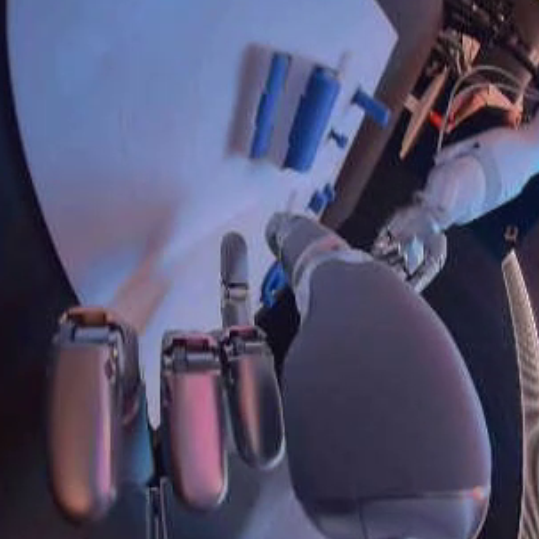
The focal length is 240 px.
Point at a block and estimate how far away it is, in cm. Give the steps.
Position in the image: (308, 118)
Edge pixels: (295, 170), (328, 69)
Span in the image = √((328 − 295)² + (170 − 69)²) = 106 px
Physical span ≈ 6.3 cm
Distance from the camera = focal length × physical span ÷ span in the image = 240 × 6.3 ÷ 106 = 14.3 cm
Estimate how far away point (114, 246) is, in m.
0.101
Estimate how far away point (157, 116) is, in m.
0.083
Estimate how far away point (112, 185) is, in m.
0.084
